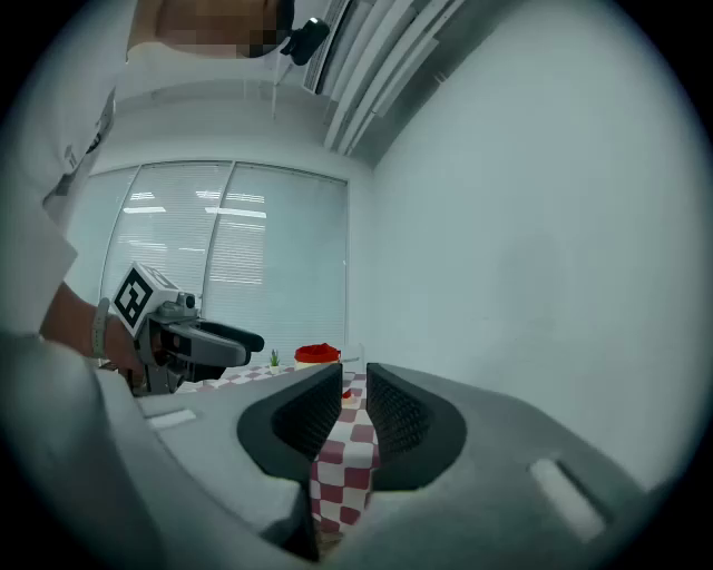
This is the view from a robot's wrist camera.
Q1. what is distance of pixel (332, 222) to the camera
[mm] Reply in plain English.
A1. 1425 mm.

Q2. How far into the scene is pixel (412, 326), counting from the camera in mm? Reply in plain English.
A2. Approximately 977 mm.

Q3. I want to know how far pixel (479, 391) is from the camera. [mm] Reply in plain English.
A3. 60 mm.

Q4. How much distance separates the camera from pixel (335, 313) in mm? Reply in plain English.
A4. About 1308 mm from the camera.

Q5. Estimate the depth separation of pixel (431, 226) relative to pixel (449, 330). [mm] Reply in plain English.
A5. Around 166 mm deeper.

